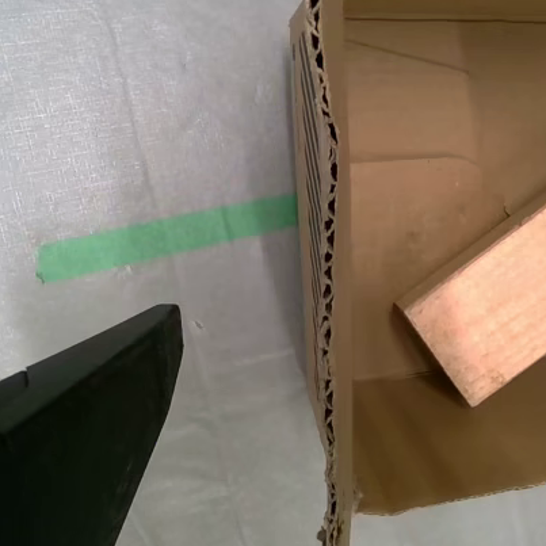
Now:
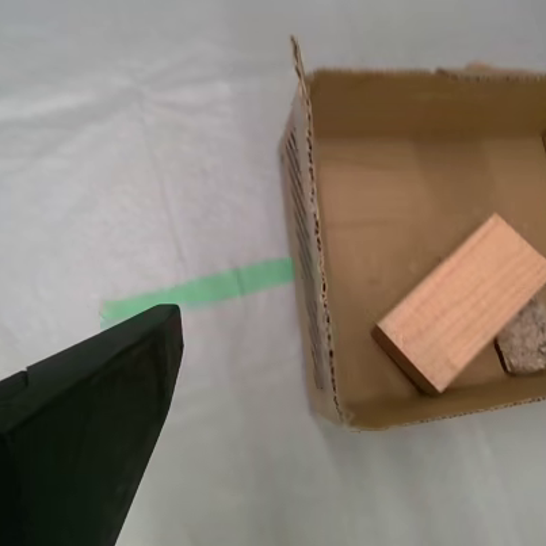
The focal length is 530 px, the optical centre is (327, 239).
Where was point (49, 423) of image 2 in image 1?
on the gripper
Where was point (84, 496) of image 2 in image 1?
on the gripper
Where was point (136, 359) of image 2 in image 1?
on the gripper
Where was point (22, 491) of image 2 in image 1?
on the gripper
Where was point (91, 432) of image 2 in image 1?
on the gripper
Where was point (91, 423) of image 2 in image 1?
on the gripper
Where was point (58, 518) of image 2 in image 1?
on the gripper
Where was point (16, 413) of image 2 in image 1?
on the gripper
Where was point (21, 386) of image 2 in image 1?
on the gripper
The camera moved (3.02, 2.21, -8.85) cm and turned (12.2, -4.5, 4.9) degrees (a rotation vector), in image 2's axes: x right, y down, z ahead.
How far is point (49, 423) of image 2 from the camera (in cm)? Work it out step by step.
Match in image 1: it moves with the camera, so can't triangulate
Estimated depth ≈ 6.3 cm
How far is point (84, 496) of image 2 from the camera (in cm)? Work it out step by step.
Match in image 1: it moves with the camera, so can't triangulate
Estimated depth ≈ 7.2 cm
